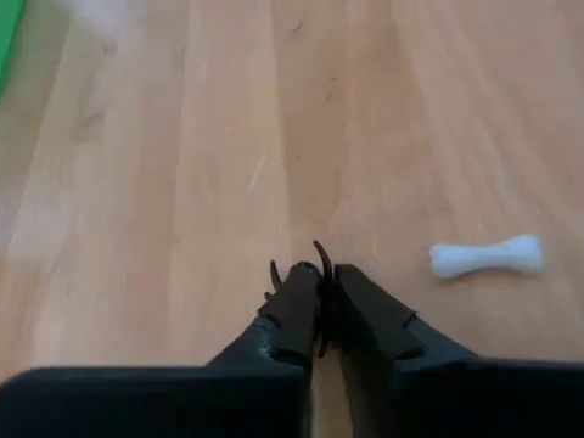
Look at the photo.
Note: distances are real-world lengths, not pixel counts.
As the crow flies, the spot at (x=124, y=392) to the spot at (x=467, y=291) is 6.3 centimeters.
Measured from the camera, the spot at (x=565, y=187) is 7.3 centimeters away.
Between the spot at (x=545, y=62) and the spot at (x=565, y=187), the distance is 2.8 centimeters.
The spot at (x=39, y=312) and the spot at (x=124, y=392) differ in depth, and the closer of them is the spot at (x=124, y=392).
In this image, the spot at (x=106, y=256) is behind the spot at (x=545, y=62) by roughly 3.0 centimeters.
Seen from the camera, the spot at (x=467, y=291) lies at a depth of 7.4 centimeters.
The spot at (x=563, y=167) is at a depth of 7.5 centimeters.
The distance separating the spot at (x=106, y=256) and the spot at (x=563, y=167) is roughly 11.3 centimeters.
